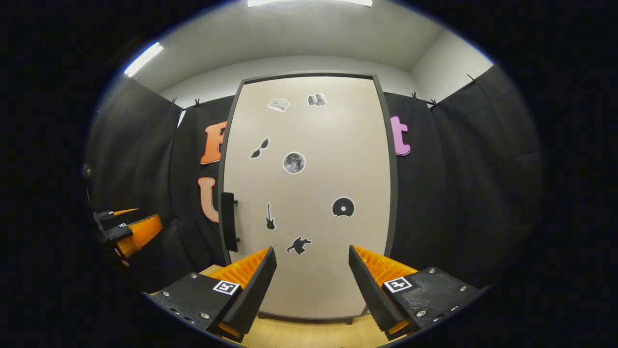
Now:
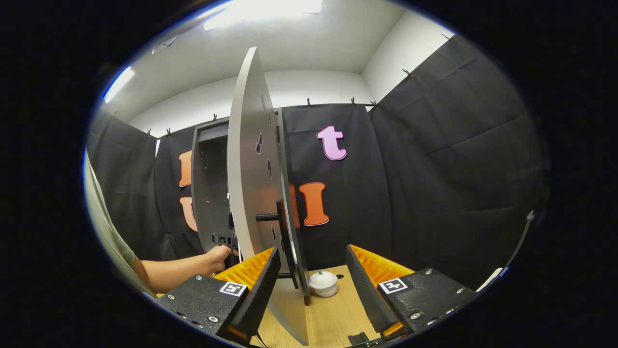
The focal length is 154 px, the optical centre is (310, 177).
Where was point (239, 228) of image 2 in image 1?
moved
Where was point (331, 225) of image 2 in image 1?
hidden
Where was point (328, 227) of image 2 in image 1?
hidden
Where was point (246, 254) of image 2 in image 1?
moved
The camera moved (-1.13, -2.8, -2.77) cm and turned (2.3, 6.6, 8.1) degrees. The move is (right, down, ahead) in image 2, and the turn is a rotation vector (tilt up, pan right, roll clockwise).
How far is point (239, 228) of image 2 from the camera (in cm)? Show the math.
Match in image 1: it moved, so can't triangulate
Estimated depth ≈ 13.5 cm
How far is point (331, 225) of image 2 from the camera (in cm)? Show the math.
Match in image 1: hidden, so can't triangulate
Estimated depth ≈ 85.7 cm
